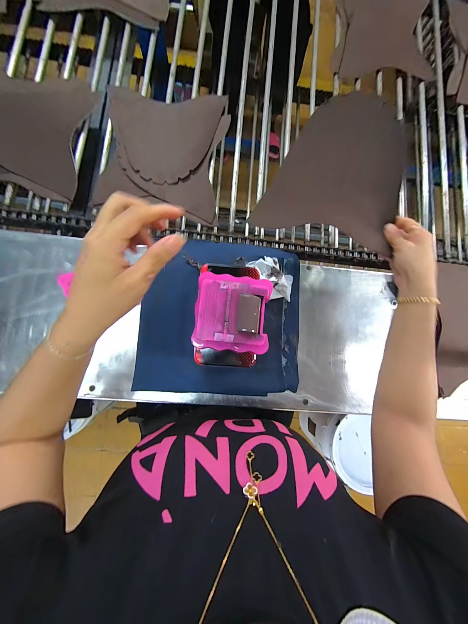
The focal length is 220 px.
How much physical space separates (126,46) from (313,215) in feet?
2.012

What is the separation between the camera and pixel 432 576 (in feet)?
0.515

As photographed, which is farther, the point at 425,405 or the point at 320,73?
the point at 320,73

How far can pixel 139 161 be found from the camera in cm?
47.6

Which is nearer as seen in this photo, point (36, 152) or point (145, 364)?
point (145, 364)

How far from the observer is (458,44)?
592 mm

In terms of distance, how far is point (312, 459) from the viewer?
9.44 inches

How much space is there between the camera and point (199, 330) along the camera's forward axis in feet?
0.998

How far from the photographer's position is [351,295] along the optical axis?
0.467m

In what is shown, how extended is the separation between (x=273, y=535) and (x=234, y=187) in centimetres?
55.7

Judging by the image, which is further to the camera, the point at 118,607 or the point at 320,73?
the point at 320,73

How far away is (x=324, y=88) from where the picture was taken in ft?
1.825

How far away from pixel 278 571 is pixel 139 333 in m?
0.367

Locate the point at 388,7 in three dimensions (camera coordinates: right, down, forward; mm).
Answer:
(409, -808, 586)

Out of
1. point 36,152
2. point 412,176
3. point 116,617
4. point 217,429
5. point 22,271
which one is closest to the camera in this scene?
point 116,617

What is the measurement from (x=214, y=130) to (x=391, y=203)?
0.404 metres

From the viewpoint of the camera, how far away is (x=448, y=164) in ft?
1.799

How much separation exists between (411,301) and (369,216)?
158 mm

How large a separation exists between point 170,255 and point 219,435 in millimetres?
200

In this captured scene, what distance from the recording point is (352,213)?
0.391m

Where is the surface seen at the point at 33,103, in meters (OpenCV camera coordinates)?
(-0.435, -0.451, 0.479)

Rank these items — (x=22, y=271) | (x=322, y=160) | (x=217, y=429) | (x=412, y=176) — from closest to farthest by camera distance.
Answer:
(x=217, y=429)
(x=322, y=160)
(x=22, y=271)
(x=412, y=176)

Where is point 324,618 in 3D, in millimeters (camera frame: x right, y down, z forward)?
(54, 182, 132)
